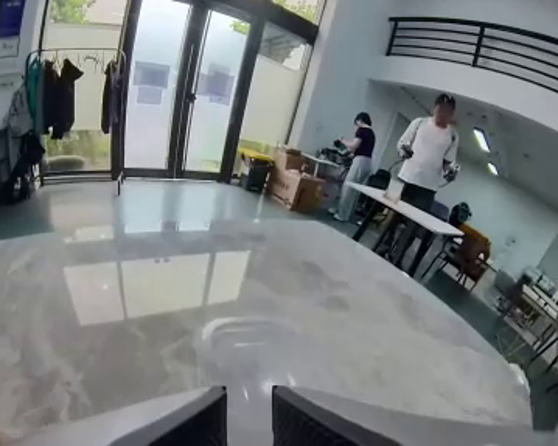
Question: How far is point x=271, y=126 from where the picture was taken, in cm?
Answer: 361.5 cm

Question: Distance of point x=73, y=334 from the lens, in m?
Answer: 0.156 m

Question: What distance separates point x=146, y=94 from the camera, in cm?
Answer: 246.5 cm

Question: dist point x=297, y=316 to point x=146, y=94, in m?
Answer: 3.187 m

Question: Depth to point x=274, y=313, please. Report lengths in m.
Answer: 0.279 m

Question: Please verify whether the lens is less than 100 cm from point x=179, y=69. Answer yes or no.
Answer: no

